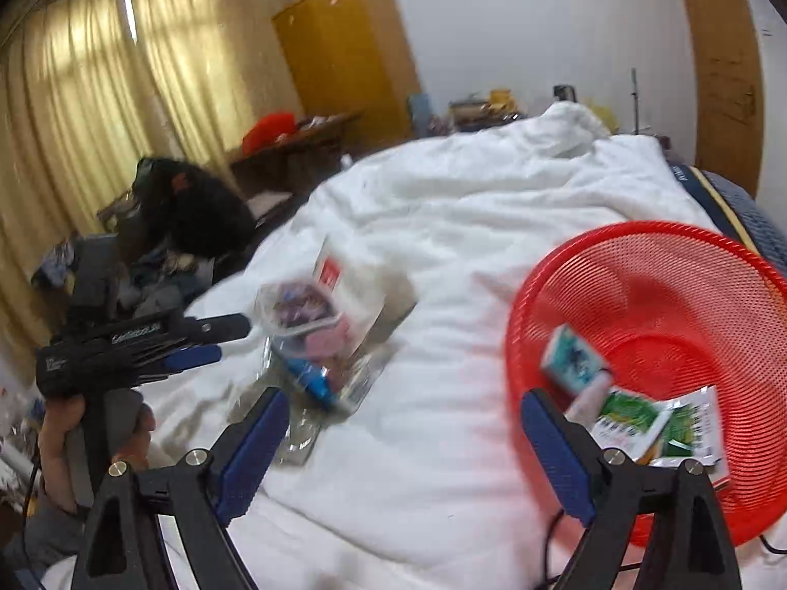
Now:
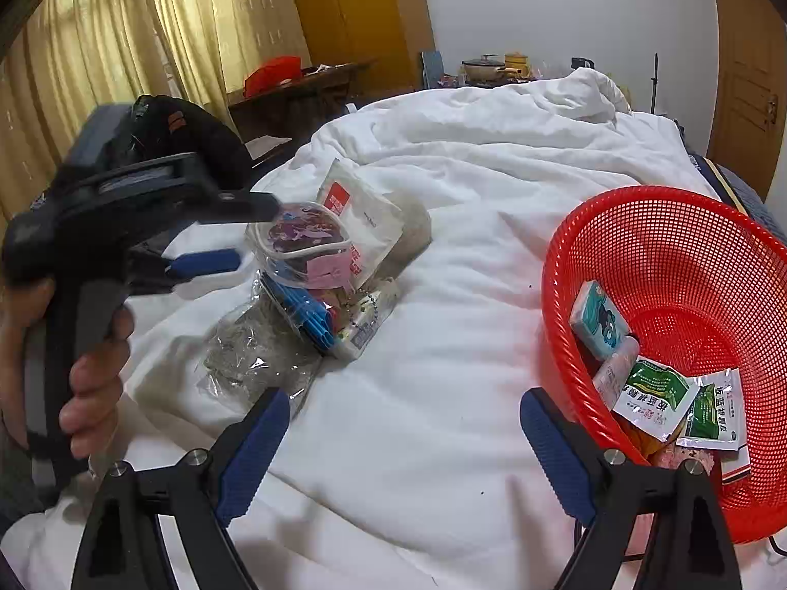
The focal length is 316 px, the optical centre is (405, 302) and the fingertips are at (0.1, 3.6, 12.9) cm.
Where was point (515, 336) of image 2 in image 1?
[488, 384]
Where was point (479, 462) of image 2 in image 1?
[455, 491]
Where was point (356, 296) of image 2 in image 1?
[350, 361]
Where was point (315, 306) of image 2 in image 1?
[316, 371]
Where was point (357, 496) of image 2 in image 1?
[351, 520]
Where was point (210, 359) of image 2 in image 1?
[230, 415]
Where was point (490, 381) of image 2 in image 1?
[465, 425]
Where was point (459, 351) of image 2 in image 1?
[439, 401]
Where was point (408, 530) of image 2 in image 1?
[393, 546]
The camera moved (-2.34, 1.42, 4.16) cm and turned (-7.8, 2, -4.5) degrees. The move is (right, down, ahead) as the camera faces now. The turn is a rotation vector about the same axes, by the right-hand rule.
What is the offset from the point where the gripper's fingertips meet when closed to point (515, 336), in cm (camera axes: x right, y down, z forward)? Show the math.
Match in image 1: (488, 384)
Lens distortion: small
With the camera's turn undone = (488, 384) rotated by (7.8, -2, 4.5) degrees = (470, 345)
Disparity in x = 470 - 515 = -45 px
Pixels from centre = 470 - 405 = 65 px
Depth = (focal length · move right - pixels from centre · move ahead) / disparity = (316 · (-2.34) - 65 · 4.16) / (-45) = (-739.44 - 270.4) / (-45) = -1009.84 / (-45) = 22.4 cm
Right of the camera ≈ 8.1 cm
Down from the camera ≈ 2.5 cm
Offset = (right, down, depth) - fingertips = (8.1, 2.5, 22.4) - (0.1, 3.6, 12.9) = (8.0, -1.1, 9.5) cm
Between the fingers? no
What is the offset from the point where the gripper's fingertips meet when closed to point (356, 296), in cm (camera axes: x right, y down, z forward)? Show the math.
Match in image 1: (350, 361)
Lens distortion: small
With the camera's turn undone = (350, 361) rotated by (7.8, -2, 4.5) degrees = (337, 313)
Disparity in x = 337 - 356 = -19 px
Pixels from centre = 337 - 405 = -68 px
Depth = (focal length · move right - pixels from centre · move ahead) / disparity = (316 · (-2.34) - (-68) · 4.16) / (-19) = (-739.44 - (-282.88)) / (-19) = -456.56 / (-19) = 24.0 cm
Right of the camera = (x - centre x) · depth / focal length = (356 - 405) · 24.0 / 316 = -3.7 cm
Down from the camera = (y - centre y) · depth / focal length = (296 - 302) · 24.0 / 316 = -0.5 cm
Offset = (right, down, depth) - fingertips = (-3.7, -0.5, 24.0) - (0.1, 3.6, 12.9) = (-3.8, -4.1, 11.1) cm
Between the fingers? no
